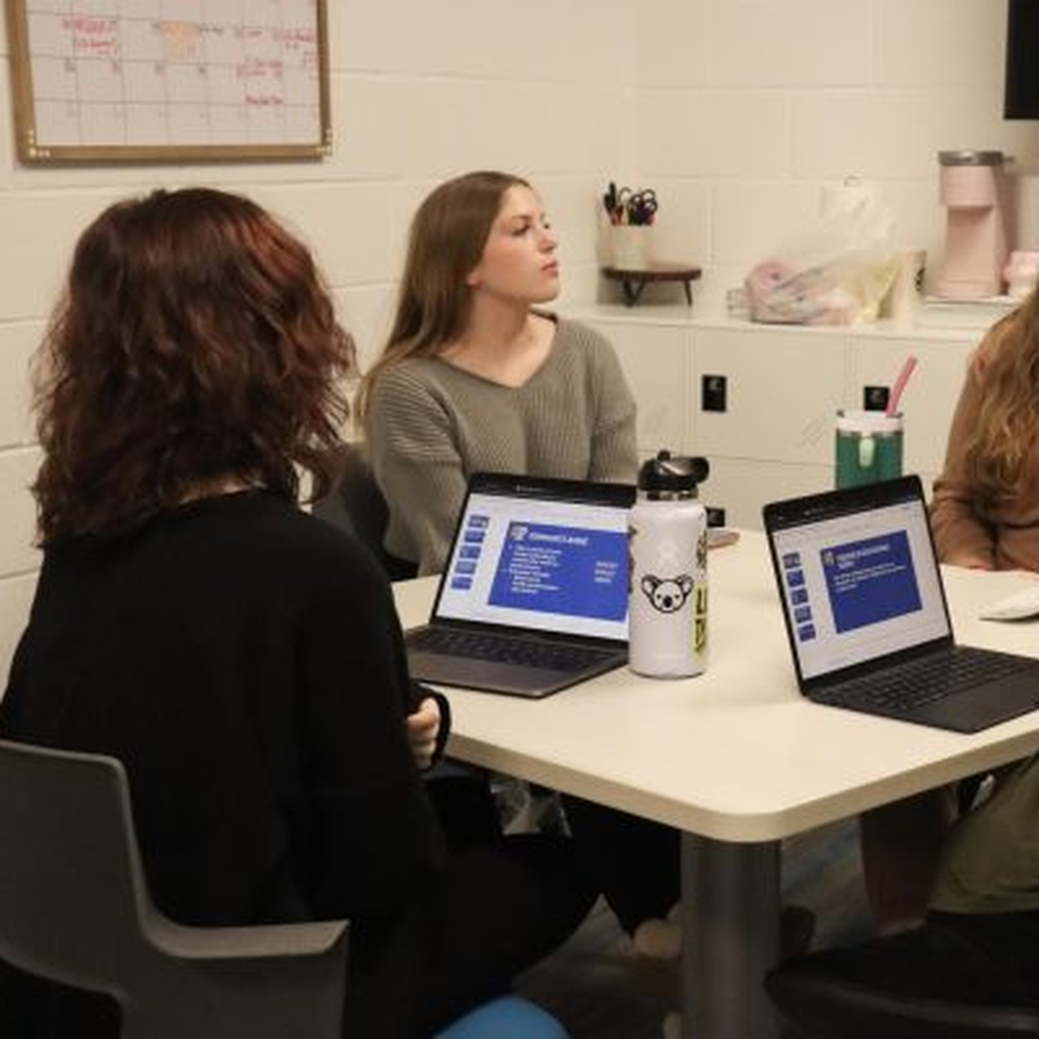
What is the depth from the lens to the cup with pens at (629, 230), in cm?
414.1
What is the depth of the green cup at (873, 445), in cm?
267.2
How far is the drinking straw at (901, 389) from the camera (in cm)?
351.6
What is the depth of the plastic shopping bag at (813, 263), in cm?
388.9
